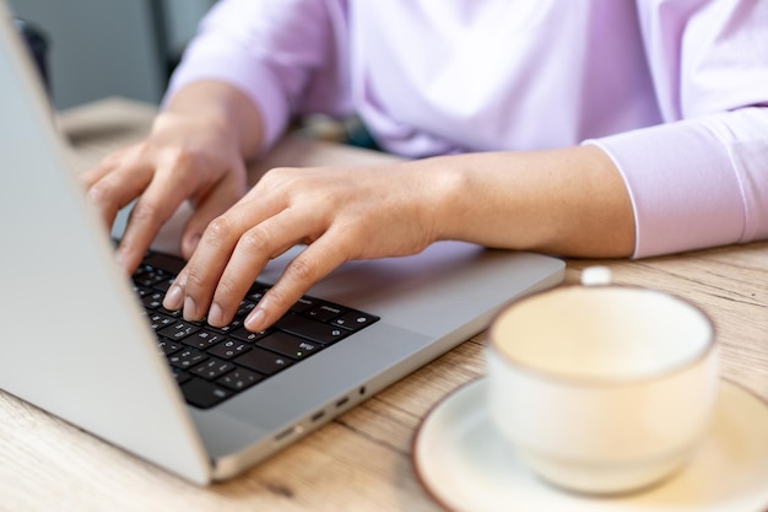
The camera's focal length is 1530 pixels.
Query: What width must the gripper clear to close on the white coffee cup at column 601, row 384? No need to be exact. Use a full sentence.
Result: In reality, the white coffee cup at column 601, row 384 is 0.09 metres wide.
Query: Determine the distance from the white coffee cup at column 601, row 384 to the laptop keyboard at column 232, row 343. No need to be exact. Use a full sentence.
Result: The Euclidean distance from the white coffee cup at column 601, row 384 to the laptop keyboard at column 232, row 343 measures 0.24 metres.
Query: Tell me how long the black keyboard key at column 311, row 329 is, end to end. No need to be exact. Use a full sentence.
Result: The actual length of the black keyboard key at column 311, row 329 is close to 0.04 metres.
